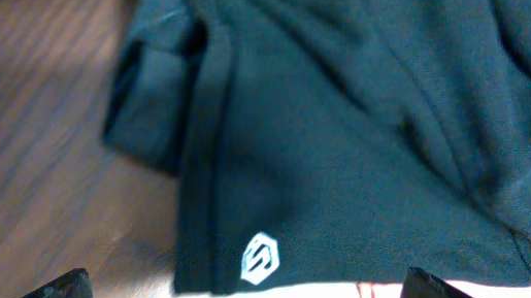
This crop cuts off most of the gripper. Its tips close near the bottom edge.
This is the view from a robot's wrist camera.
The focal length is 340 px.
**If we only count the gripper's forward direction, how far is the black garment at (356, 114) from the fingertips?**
0.07 meters

